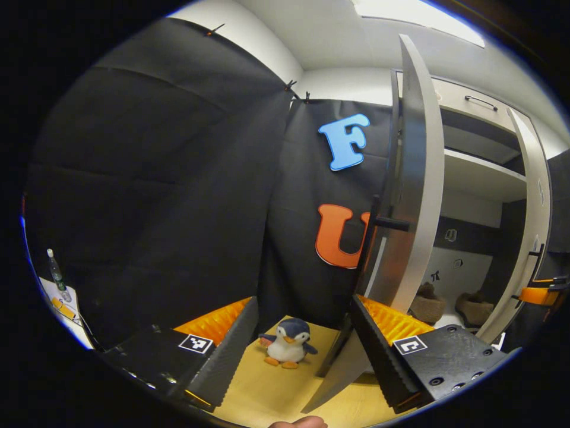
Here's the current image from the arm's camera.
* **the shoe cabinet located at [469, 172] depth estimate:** 296 mm.
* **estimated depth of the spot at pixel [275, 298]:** 938 mm.
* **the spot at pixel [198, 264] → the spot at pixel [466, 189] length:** 1008 mm.
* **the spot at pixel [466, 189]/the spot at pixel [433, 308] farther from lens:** The spot at pixel [466, 189].
